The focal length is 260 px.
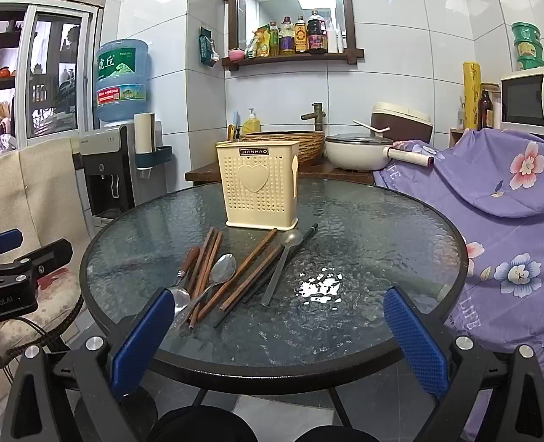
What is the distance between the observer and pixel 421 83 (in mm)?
1062

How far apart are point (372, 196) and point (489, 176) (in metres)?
0.484

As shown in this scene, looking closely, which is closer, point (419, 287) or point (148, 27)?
point (419, 287)

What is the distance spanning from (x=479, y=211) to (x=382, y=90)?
2.832 feet

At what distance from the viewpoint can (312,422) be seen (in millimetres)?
680

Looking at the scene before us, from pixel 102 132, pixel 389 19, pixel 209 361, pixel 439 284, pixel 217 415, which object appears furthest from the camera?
pixel 389 19

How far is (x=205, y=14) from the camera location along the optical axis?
3.298 ft

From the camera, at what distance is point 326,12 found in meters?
1.050

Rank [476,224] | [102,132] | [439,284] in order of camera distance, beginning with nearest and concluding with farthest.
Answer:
[439,284], [476,224], [102,132]

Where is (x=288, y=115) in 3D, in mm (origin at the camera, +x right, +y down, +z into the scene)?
(88, -573, 1329)

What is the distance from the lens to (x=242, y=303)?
0.941 ft

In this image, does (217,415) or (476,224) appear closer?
(217,415)

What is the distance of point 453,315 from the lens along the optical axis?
20.49 inches

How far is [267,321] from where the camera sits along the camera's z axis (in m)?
0.257

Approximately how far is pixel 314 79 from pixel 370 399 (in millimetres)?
1491

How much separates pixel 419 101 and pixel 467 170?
59.0 centimetres

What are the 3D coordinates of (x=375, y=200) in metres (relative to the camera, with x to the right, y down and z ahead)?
(0.262, -0.050, 0.621)

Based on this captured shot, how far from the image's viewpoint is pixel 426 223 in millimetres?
466

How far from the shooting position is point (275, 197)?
450 millimetres

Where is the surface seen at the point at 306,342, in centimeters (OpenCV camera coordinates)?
(3.3, 11.6, 22.5)

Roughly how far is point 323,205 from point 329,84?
3.082 ft

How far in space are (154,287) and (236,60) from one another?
130.0 centimetres

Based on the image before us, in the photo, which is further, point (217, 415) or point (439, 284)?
point (217, 415)
